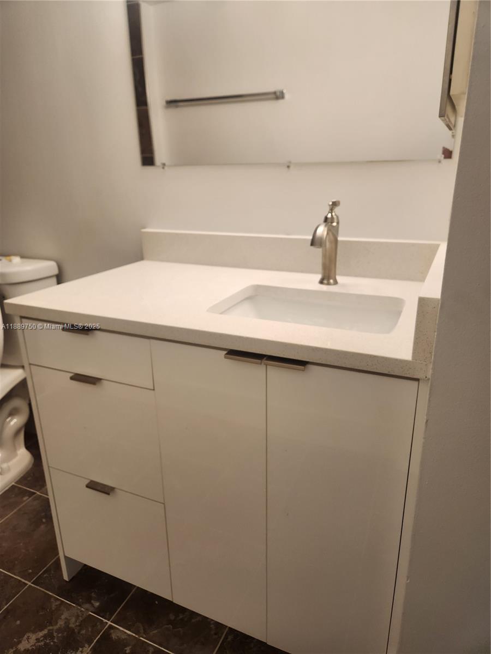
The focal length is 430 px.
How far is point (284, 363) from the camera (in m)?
0.78
